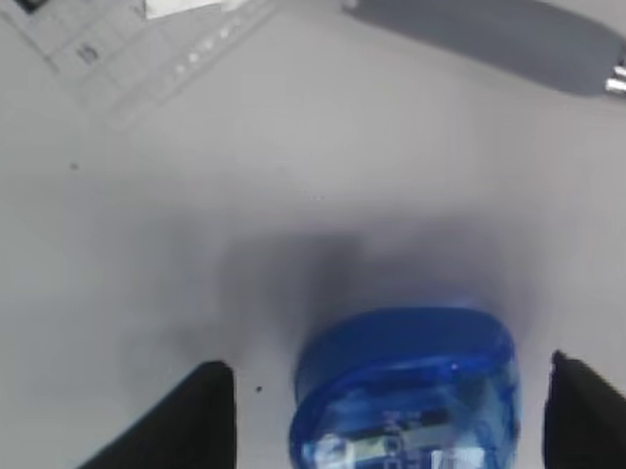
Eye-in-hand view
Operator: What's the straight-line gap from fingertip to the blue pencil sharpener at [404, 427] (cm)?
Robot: 0.7 cm
